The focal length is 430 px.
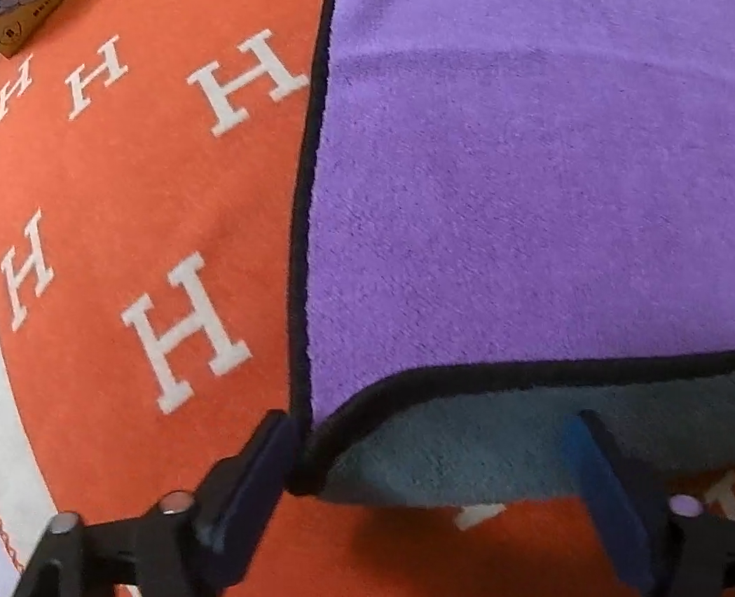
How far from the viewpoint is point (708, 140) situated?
4.89 inches

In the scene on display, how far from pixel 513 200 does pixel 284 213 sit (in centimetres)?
8.0

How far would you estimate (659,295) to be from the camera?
0.12 m

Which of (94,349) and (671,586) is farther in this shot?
(94,349)

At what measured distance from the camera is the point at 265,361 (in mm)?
144

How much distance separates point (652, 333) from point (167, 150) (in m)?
0.20

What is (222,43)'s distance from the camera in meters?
0.17

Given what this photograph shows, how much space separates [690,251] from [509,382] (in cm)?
8.6

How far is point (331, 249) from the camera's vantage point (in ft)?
0.46

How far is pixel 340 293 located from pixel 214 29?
0.16m

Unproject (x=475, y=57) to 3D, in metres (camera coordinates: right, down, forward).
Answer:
(0.039, -0.094, 0.145)

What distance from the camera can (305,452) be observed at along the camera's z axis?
106 mm

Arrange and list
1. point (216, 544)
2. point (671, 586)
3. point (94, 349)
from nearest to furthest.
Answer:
point (671, 586) < point (216, 544) < point (94, 349)

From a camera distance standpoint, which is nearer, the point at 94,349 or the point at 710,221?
the point at 710,221

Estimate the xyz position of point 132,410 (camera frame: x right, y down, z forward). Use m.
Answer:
(-0.096, 0.043, 0.150)

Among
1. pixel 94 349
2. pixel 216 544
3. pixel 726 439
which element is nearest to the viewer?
pixel 216 544

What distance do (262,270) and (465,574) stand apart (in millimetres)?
126

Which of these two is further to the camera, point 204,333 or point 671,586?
point 204,333

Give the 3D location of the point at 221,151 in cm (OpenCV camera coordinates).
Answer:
(-6.1, -5.9, 16.2)

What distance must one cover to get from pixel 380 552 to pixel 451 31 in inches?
7.76

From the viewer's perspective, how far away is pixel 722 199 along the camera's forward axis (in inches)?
4.72

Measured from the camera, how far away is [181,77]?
17.5 centimetres

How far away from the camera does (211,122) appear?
0.17 meters
